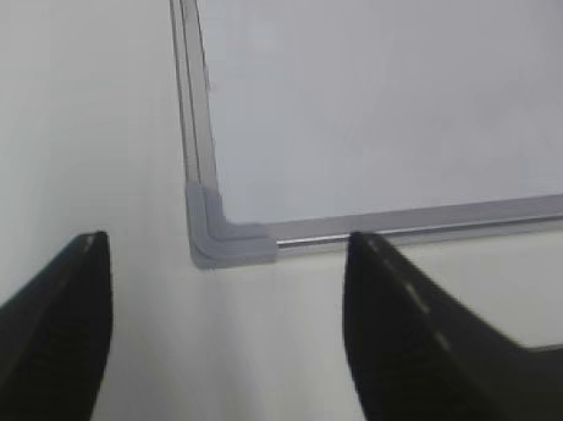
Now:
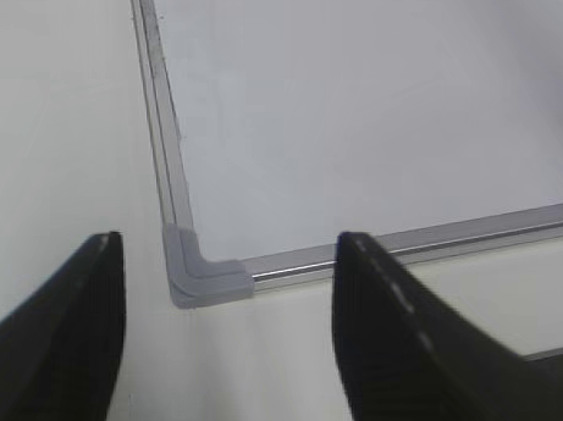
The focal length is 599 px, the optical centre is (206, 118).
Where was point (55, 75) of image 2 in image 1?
[80, 11]
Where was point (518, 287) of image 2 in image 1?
[553, 273]
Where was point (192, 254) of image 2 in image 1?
[215, 215]
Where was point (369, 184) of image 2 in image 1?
[405, 153]
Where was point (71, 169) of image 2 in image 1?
[94, 115]
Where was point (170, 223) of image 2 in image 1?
[194, 181]
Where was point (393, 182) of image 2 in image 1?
[432, 153]
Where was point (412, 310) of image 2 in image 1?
on the gripper
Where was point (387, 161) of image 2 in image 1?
[427, 129]
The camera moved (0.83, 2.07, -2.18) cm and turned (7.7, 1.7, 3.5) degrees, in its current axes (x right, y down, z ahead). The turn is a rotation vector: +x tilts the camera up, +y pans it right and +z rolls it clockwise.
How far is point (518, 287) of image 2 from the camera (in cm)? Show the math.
In image 1: (553, 273)
Lens distortion: small
Without the rotation = (553, 273) rotated by (-7.7, -1.7, -3.5) degrees = (555, 337)
Parallax in y = 337 - 287 = 50 px
Pixels from centre = 337 - 118 = 219 px
Depth = (focal length × move down - pixels from centre × move ahead) / parallax = (599 × 2.07 - 219 × (-2.18)) / 50 = (1239.93 - (-477.42)) / 50 = 1717.35 / 50 = 34.3 cm
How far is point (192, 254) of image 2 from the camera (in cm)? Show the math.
In image 1: (215, 215)
Lens distortion: small
Without the rotation = (215, 215) rotated by (-7.7, -1.7, -3.5) degrees = (206, 300)
Parallax in y = 300 - 254 = 46 px
Pixels from centre = 300 - 118 = 182 px
Depth = (focal length × move down - pixels from centre × move ahead) / parallax = (599 × 2.07 - 182 × (-2.18)) / 46 = (1239.93 - (-396.76)) / 46 = 1636.69 / 46 = 35.6 cm
